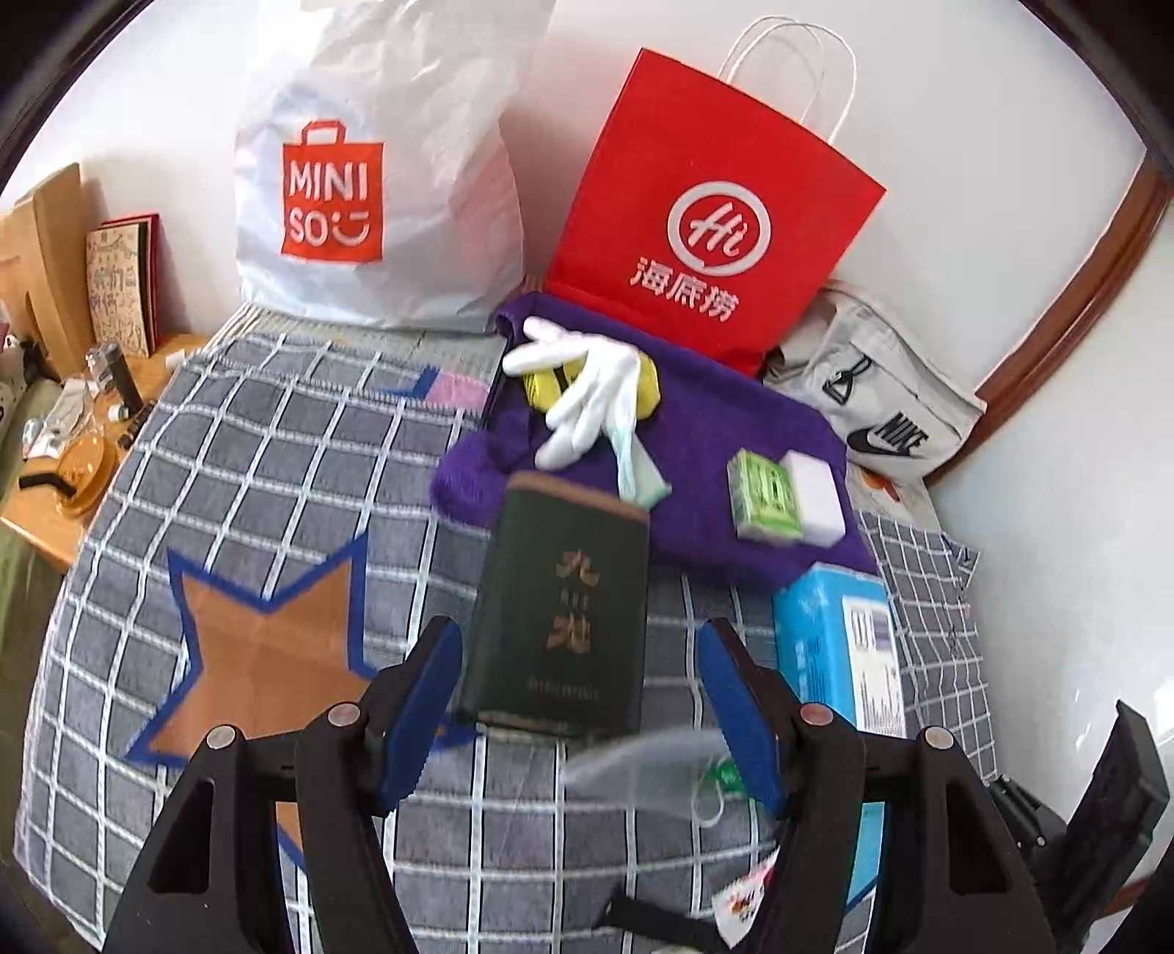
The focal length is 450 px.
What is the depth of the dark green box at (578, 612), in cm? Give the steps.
Real span ≈ 7.9 cm
Edge pixels: (477, 593), (646, 625)
Span in pixels = √((646 - 477)² + (625 - 593)²) = 172 px
Distance = focal length · real span / span in pixels = 450 · 7.9 / 172 = 20.7 cm
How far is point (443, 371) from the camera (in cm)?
32.4
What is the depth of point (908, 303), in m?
0.436
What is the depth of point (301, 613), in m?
0.202
